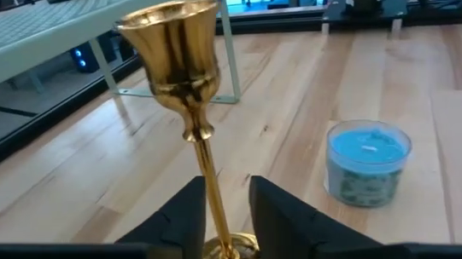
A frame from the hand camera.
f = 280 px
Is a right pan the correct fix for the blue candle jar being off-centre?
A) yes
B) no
A
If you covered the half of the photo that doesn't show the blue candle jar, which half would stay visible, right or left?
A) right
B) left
A
